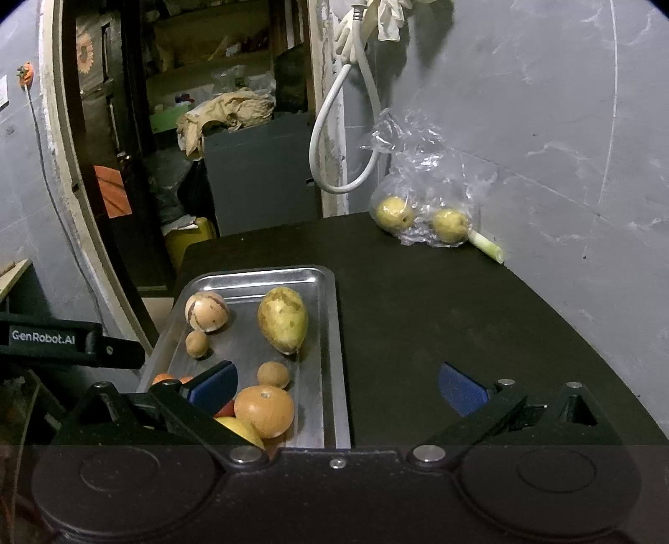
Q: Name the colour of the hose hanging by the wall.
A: The hose is white.
Q: I'm checking: the point at (x=239, y=37) further than 60 cm from the camera?
A: Yes
Q: Estimate the distance between the camera and the point at (x=469, y=259). Tell me briefly.
A: 45.1 cm or so.
Q: For this photo, is the dark doorway at (x=138, y=138) or the white hose at (x=315, y=139) closer to the camera? Answer in a sentence.
A: Pretty sure it's the white hose.
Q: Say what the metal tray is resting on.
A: The metal tray is resting on the black table.
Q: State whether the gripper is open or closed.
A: The gripper is open.
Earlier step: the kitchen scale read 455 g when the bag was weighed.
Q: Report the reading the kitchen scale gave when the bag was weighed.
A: The kitchen scale read 455 g.
Q: The white hose at (x=315, y=139) to the dark doorway at (x=138, y=138), how far? Answer in a sentence.
A: I'd say 127.1 cm.
